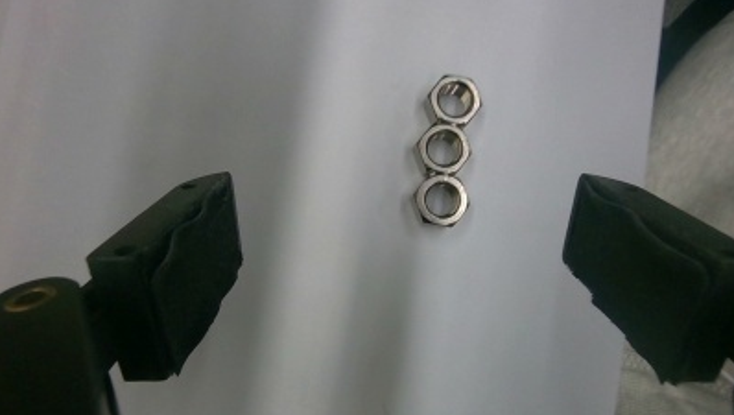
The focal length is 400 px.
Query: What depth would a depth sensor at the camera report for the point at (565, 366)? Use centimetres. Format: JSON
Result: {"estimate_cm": 17.5}
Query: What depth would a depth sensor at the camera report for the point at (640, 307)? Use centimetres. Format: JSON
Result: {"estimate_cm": 7.3}
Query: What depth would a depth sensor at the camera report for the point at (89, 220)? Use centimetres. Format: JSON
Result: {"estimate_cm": 17.2}
